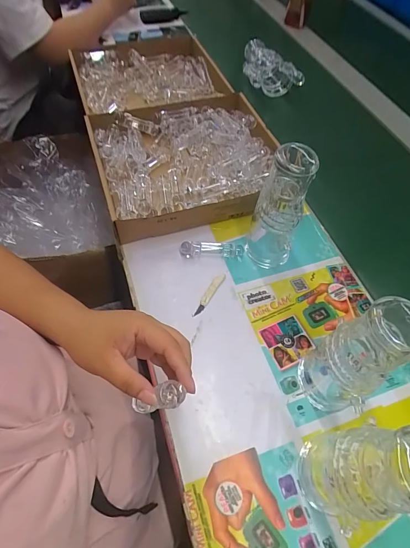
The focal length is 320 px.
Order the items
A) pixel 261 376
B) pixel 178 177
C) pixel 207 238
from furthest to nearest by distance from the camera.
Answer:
1. pixel 178 177
2. pixel 207 238
3. pixel 261 376

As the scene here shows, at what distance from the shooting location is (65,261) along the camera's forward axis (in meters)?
0.599

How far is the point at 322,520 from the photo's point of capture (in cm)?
33.2

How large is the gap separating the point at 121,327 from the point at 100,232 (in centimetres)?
51.2

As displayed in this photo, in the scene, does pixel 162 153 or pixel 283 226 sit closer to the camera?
pixel 283 226

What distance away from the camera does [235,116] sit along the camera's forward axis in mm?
616

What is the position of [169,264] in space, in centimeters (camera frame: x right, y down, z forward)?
(-5.5, -1.5, 48.9)

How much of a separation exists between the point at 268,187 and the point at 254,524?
0.394m

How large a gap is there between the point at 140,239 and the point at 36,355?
0.867 feet

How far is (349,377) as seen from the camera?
30.8 centimetres

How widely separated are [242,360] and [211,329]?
5.8 centimetres

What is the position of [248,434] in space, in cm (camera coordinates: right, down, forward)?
(5.1, 18.7, 37.1)

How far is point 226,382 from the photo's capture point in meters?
0.399

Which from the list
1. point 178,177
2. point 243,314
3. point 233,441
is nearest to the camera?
point 233,441

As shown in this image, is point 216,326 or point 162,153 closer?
point 216,326

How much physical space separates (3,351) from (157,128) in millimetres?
505

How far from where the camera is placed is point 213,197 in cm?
53.7

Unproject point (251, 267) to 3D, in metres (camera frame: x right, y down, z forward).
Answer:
(0.072, -0.011, 0.494)

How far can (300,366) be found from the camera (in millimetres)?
416

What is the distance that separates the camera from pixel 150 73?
2.331ft

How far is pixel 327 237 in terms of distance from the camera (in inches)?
21.19

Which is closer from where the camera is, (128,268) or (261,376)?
(261,376)

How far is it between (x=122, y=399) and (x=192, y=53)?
778mm
